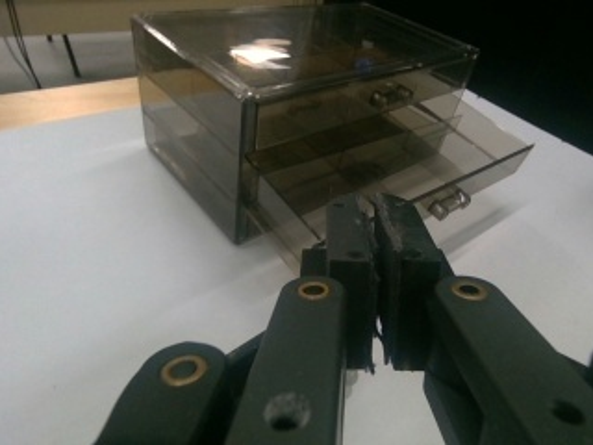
Q1. Say the depth of the bottom drawer @ x=397, y=177.
A1. In camera coordinates, the bottom drawer @ x=397, y=177 has a depth of 33.6 centimeters.

Q2. How far is the drawer box @ x=304, y=112 from where the picture was taken?
A2. In this image, the depth of the drawer box @ x=304, y=112 is roughly 23.2 centimeters.

Q3. Can you tell how far the surface at x=416, y=362 is from the camera?
A3. The surface at x=416, y=362 appears at a camera distance of 8.3 centimeters.

Q4. Tell me the distance from the viewpoint to the surface at x=50, y=210.
A4. Relative to the camera, the surface at x=50, y=210 sits at a depth of 27.5 centimeters.

Q5. What's the camera depth reading for the surface at x=488, y=115?
A5. The camera's distance to the surface at x=488, y=115 comes out to 48.4 centimeters.

